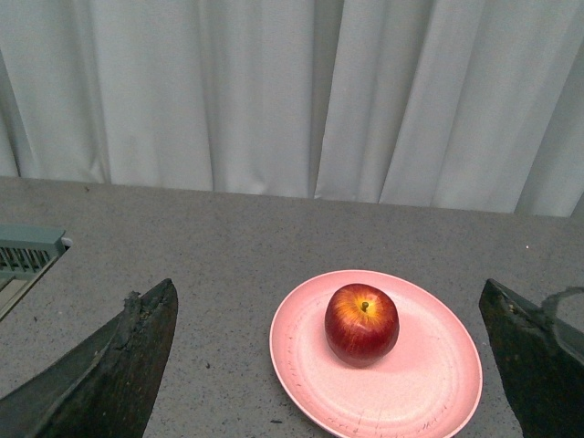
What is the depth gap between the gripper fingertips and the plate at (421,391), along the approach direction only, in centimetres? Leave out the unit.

15.7

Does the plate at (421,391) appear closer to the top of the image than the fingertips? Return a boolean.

False

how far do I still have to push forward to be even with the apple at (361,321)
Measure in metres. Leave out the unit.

0.186

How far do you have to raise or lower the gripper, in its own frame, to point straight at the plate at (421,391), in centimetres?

down 26.9

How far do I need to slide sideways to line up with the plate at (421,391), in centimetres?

right 12.4

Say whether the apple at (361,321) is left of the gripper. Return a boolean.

False

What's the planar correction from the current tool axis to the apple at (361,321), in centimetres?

right 6.0 and down 19.8

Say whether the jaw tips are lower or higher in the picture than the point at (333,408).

Higher

